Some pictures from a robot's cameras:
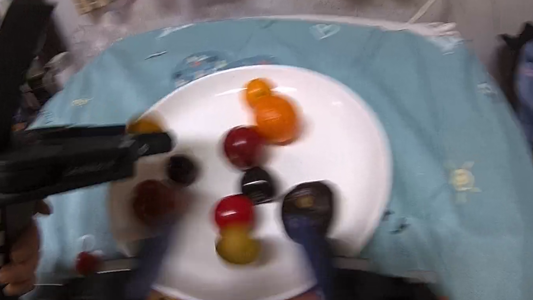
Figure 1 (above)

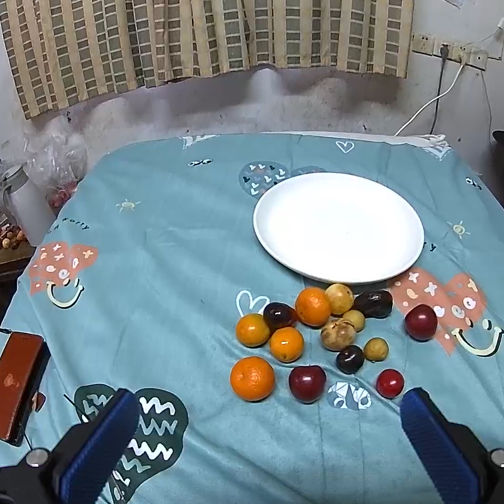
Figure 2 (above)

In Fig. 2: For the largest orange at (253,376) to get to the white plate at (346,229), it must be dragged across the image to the right.
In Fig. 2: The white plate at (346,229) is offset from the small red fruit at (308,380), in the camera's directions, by 8.1 centimeters to the right, 19.0 centimeters up and 17.2 centimeters forward.
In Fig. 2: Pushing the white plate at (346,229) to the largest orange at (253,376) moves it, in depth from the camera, closer
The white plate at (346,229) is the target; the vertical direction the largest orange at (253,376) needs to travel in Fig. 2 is up.
